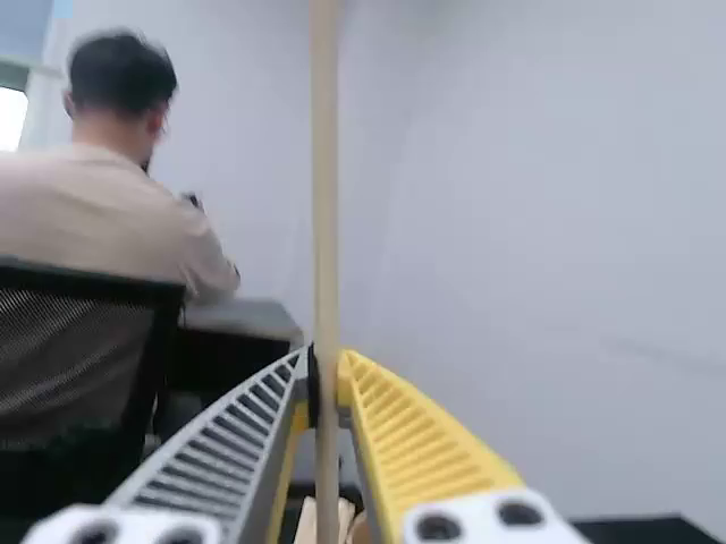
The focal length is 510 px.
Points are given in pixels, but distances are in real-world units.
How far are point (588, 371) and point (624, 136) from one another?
38.5 centimetres

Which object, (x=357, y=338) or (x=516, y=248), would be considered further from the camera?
(x=357, y=338)

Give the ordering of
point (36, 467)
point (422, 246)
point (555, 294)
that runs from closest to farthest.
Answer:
1. point (36, 467)
2. point (555, 294)
3. point (422, 246)

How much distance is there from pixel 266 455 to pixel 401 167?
1.446m

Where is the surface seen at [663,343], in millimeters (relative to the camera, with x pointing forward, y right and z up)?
(737, 444, -112)

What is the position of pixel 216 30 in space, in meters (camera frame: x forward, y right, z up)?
(1.644, -0.427, 0.747)

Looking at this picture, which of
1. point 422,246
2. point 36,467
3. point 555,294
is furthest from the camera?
point 422,246

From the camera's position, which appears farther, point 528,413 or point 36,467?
point 528,413

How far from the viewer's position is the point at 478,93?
120.9 centimetres

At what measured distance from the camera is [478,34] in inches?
49.19

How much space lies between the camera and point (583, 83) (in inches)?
36.74

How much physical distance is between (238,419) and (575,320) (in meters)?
0.872

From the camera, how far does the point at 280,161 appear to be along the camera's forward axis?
168.4cm

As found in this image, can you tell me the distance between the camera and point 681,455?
69.3 centimetres

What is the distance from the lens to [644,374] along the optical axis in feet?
2.470

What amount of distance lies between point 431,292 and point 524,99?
0.490 meters

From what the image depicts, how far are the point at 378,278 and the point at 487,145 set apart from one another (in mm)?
526

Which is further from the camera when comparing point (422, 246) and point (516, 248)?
point (422, 246)

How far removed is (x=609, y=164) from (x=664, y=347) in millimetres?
308

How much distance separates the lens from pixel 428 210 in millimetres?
1335

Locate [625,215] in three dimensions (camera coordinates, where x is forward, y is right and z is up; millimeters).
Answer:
(816, 433, 78)

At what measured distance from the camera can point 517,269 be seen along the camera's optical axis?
101.3 cm

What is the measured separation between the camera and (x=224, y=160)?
5.439 ft
